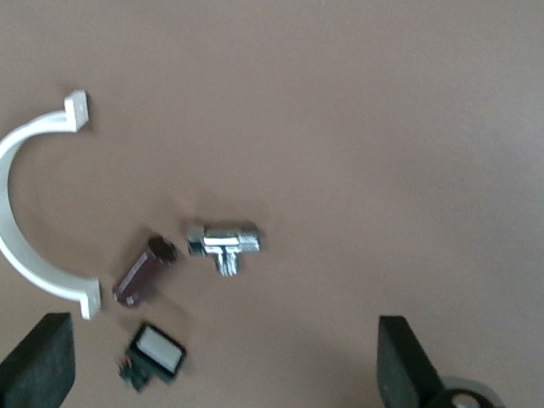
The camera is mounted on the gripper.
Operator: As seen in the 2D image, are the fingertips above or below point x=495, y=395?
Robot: In the 2D image, the fingertips are above point x=495, y=395.
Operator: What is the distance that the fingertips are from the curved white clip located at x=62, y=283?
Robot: That's about 34.1 centimetres.
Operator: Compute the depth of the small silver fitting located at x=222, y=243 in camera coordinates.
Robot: I'd say 41.9 centimetres.
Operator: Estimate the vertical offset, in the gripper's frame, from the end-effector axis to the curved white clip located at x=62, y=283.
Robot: In the gripper frame, the vertical correction needed to align with the curved white clip located at x=62, y=283 is 8.3 centimetres down.
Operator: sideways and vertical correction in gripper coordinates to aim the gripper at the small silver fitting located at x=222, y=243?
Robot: Shift 1.9 centimetres to the left and 3.7 centimetres down.
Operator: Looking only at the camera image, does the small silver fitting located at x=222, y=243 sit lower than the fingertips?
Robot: No.
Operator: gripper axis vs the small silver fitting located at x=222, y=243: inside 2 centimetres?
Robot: No.
